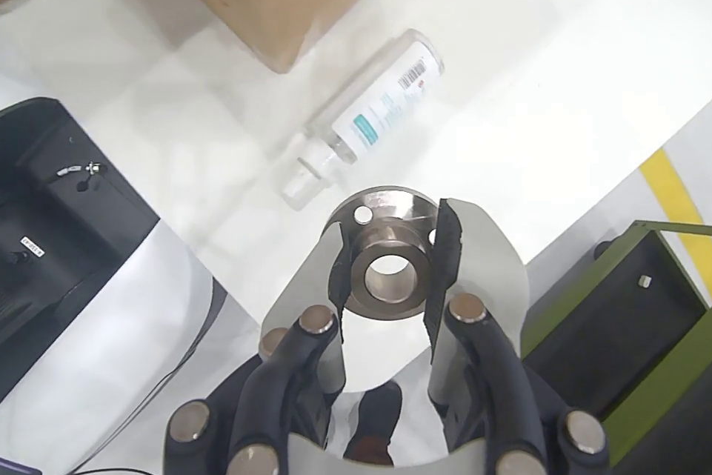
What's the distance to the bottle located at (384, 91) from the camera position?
23.6 centimeters

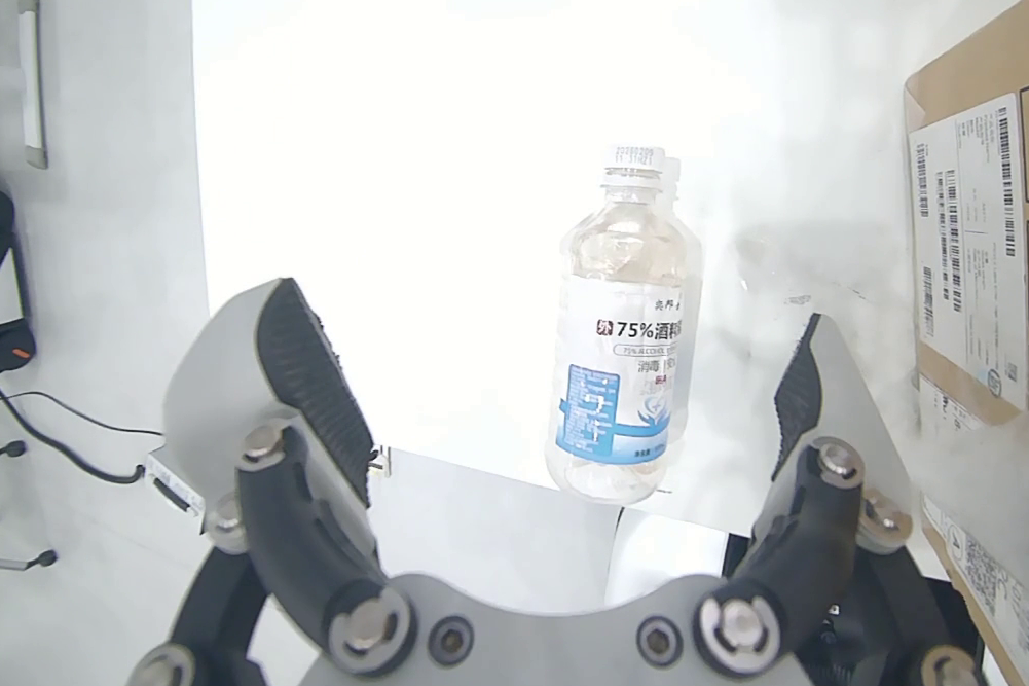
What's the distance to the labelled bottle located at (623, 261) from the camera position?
22.9 centimeters

